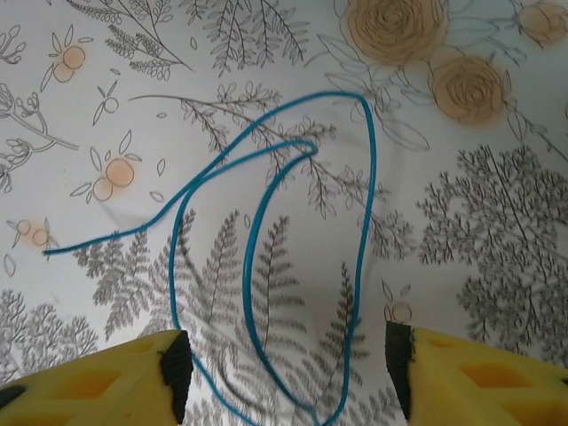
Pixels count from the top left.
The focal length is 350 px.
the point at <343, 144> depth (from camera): 14cm
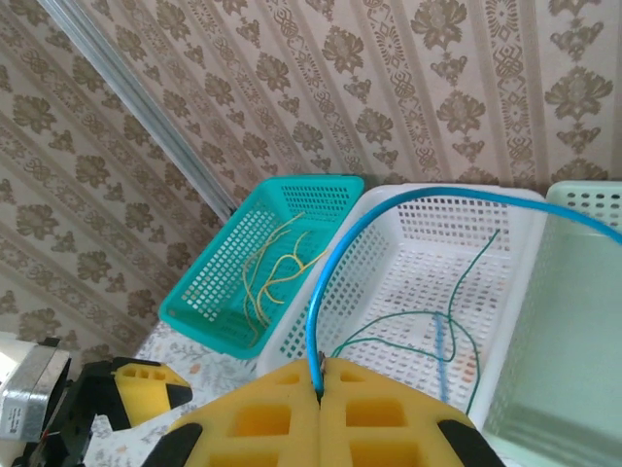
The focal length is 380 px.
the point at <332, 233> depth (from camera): 73cm
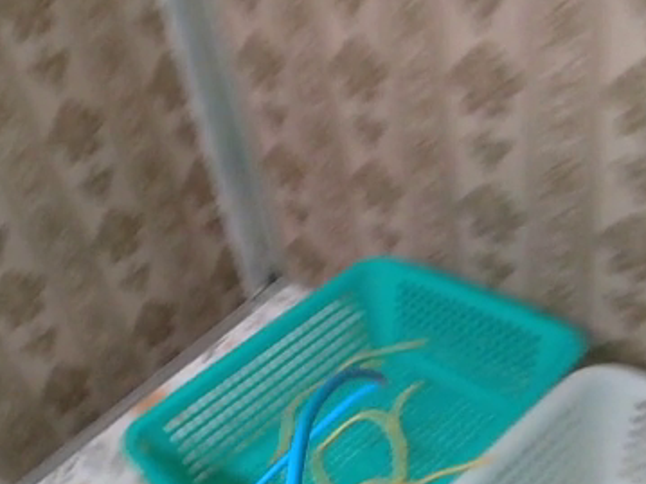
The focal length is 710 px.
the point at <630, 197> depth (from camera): 60cm
